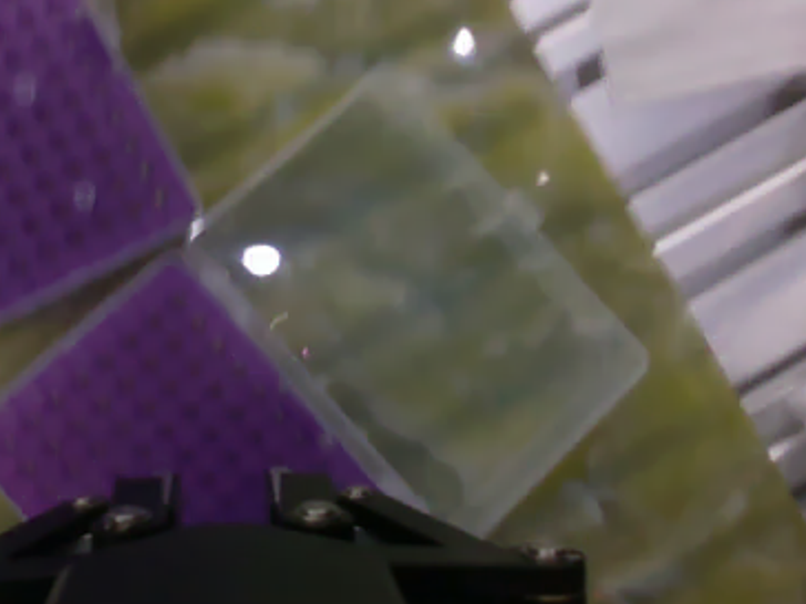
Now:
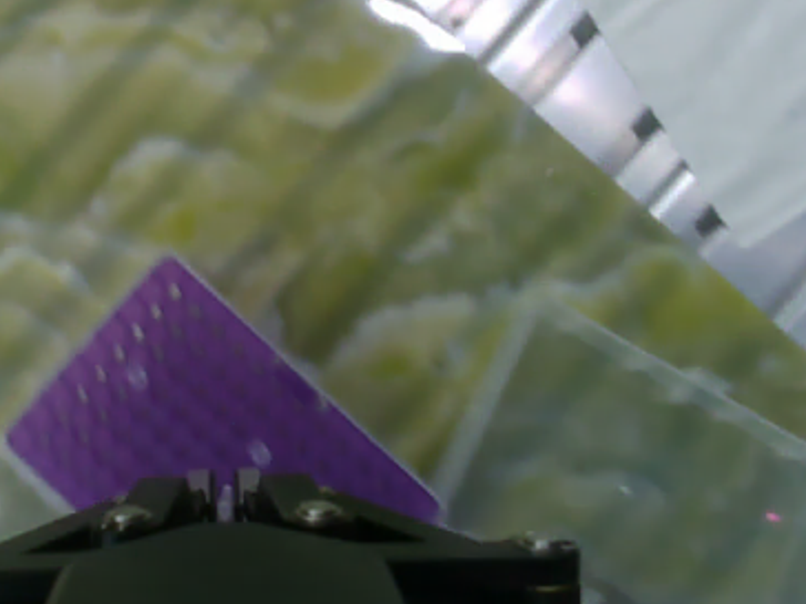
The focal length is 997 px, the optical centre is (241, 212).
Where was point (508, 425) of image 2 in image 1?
[310, 202]
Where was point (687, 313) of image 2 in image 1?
[534, 152]
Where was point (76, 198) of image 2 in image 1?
out of view
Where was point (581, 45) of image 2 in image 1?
out of view
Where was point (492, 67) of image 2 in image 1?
out of view
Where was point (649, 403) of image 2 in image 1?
[463, 230]
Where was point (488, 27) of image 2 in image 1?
out of view
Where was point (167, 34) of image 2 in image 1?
out of view
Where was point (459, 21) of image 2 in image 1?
out of view
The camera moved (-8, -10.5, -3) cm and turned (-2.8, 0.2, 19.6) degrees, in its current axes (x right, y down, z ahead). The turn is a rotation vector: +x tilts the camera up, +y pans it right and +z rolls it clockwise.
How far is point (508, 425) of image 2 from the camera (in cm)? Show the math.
In image 1: (310, 202)
Lens distortion: small
Corrected for the turn = (310, 202) rotated by (2.8, -0.2, -19.6) degrees = (291, 132)
Parallax in y = 132 - 425 = -293 px
Pixels from centre = 132 - 212 = -80 px
Depth = (focal length * move down - pixels from centre * move ahead) / parallax = (997 * (-10.5) - (-80) * (-3)) / (-293) = (-10468.5 - 240) / (-293) = -10708.5 / (-293) = 36.5 cm
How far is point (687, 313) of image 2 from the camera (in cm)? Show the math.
In image 1: (534, 152)
Lens distortion: small
Corrected for the turn = (534, 152) rotated by (2.8, -0.2, -19.6) degrees = (487, 9)
Parallax in y = 9 - 313 = -304 px
Pixels from centre = 9 - 212 = -203 px
Depth = (focal length * move down - pixels from centre * move ahead) / parallax = (997 * (-10.5) - (-203) * (-3)) / (-304) = (-10468.5 - 609) / (-304) = -11077.5 / (-304) = 36.4 cm
